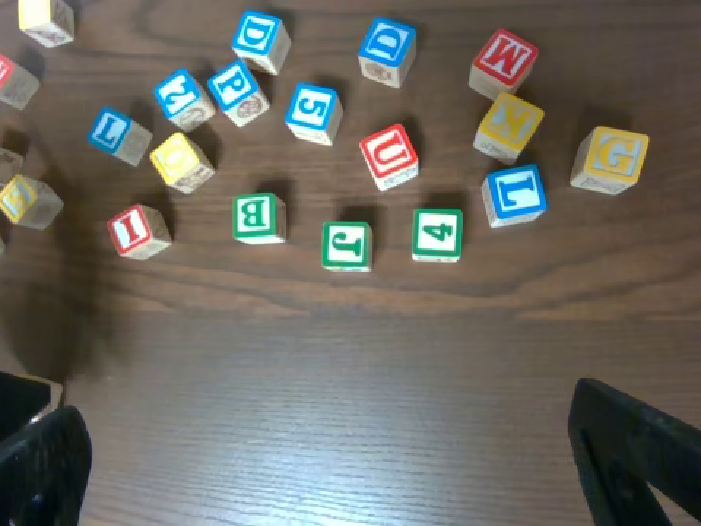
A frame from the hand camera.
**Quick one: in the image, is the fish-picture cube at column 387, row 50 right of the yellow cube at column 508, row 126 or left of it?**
left

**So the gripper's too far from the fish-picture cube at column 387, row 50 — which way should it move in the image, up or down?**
up

